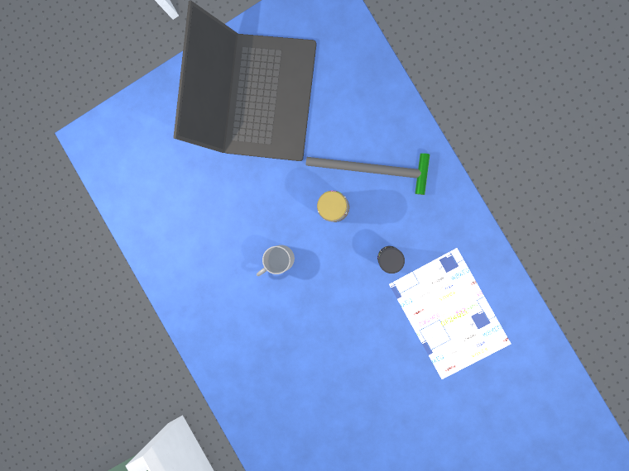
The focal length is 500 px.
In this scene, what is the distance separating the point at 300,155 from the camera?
54.74 inches

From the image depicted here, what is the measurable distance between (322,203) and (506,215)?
3.739 feet

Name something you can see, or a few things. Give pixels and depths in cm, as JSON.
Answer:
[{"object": "laptop", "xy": [243, 90], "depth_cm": 140.4}, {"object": "hammer", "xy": [379, 168], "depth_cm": 135.5}, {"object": "can", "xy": [391, 259], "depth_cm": 126.1}]

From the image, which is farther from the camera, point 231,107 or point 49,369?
point 49,369

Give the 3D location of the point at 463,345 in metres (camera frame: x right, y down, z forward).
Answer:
(0.405, 0.301, 1.366)

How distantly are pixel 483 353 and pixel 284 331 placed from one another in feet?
1.805

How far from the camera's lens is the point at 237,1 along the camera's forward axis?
2.199 meters

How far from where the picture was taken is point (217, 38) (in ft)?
4.337

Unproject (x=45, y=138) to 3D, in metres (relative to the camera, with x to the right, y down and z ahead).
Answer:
(-1.236, -0.446, 2.301)

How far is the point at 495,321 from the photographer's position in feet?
4.447

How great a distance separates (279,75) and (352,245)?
1.698 feet

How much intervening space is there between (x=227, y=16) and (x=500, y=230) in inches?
61.36

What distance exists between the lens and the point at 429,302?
137.3cm

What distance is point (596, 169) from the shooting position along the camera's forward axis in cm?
205.7

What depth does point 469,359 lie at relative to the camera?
1364 mm

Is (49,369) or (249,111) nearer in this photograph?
(249,111)

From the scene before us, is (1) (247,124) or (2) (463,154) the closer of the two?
(1) (247,124)

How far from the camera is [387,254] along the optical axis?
126.1 centimetres
